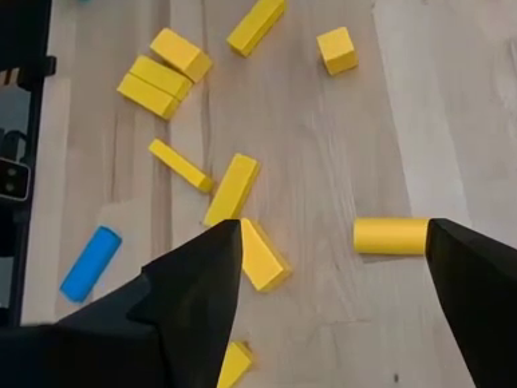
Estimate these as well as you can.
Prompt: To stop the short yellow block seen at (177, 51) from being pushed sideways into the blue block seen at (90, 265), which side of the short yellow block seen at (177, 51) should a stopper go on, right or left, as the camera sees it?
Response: left

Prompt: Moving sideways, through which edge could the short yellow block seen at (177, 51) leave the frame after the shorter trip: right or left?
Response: left

